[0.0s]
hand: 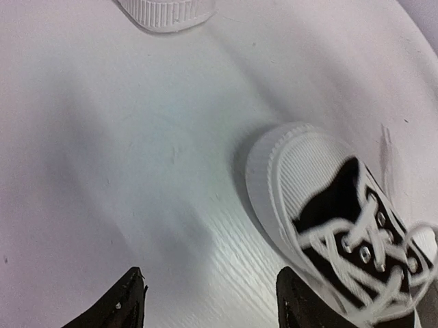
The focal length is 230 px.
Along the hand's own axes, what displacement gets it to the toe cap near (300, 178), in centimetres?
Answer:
right by 5.1 centimeters, up by 2.2 centimeters, forward by 5.0 centimeters
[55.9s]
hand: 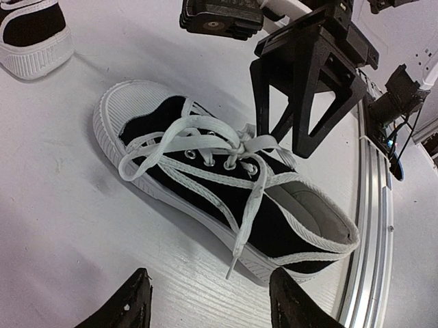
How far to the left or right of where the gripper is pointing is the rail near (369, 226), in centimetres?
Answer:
right by 22.4 centimeters
